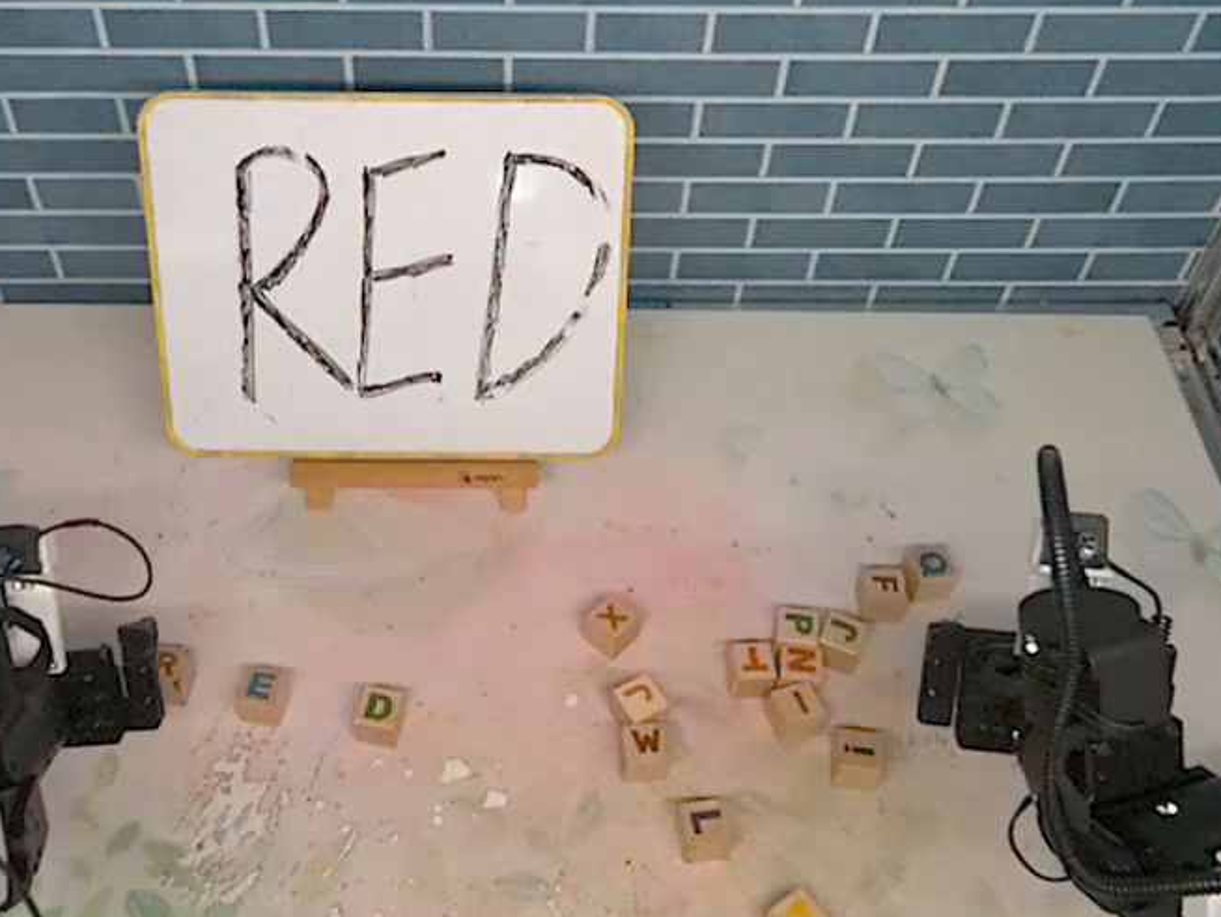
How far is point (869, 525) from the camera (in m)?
1.095
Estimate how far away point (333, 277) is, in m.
1.012
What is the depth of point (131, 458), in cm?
112.2
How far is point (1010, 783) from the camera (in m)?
0.953
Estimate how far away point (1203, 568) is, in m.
1.078
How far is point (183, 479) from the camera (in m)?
1.112
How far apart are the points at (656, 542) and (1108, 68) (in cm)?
51.4
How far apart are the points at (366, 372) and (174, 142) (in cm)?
21.7
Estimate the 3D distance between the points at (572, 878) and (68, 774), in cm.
35.3
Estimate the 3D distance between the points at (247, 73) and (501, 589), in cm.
44.8
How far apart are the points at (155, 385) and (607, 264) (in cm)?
35.5
